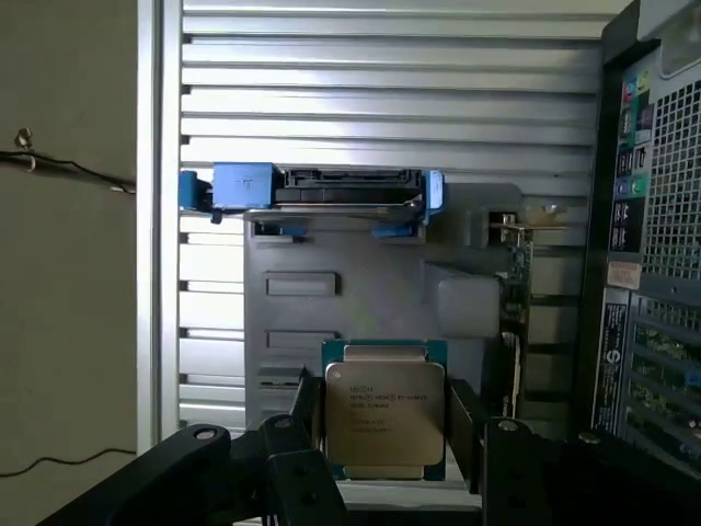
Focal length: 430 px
Q1. Can you tell how far the surface at [114, 361] is from the camera? Measure in centimetres. A rough figure will do.
A1. 121 cm.

Q2. What's the range from the camera to the surface at [475, 194]? Measure in centimetres. A rough figure will do.
A2. 33 cm.

Q3. What's the distance to the surface at [686, 379] from the camera position? Measure in centimetres. A rough figure will do.
A3. 25 cm.

Q4. What's farther from the viewpoint: the surface at [602, 453] or the surface at [315, 139]?
A4. The surface at [315, 139].

Q5. So how far away from us is the surface at [43, 438] in this picture? Measure in centimetres. A rough figure will do.
A5. 124 cm.

Q6. Tell me the distance from the viewpoint to the surface at [153, 92]. Measure in centimetres. A rough figure will do.
A6. 34 cm.

Q7. If you measured straight from the surface at [686, 379] to the surface at [153, 92] with a ruler, what would you get? Measure in centimetres. A rough figure will do.
A7. 42 cm.

